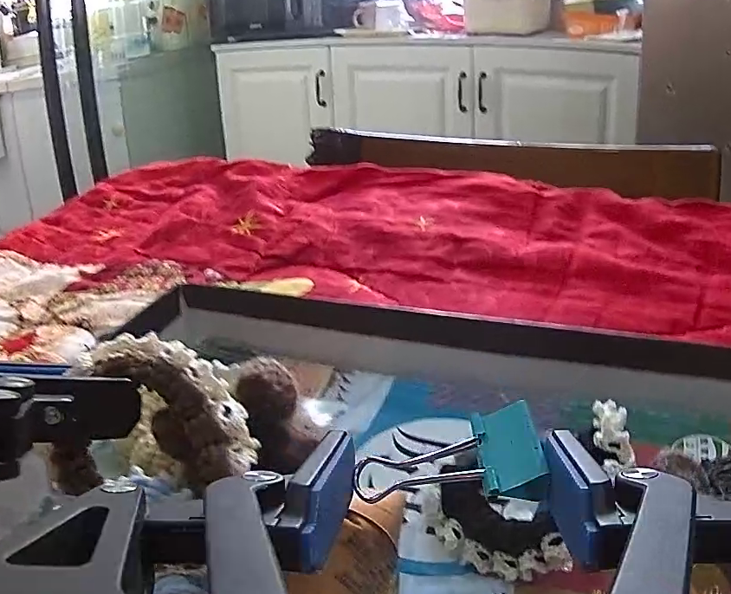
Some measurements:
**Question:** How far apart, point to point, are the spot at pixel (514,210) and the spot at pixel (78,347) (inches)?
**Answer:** ~12.1 inches

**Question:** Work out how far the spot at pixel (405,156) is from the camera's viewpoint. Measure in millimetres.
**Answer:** ~715 millimetres

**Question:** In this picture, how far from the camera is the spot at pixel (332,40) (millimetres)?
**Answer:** ~1798 millimetres

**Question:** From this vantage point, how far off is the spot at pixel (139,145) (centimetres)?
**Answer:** ~203.8 centimetres

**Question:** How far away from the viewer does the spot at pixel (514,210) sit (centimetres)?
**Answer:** ~45.6 centimetres

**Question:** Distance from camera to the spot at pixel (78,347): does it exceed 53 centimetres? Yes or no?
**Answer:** no

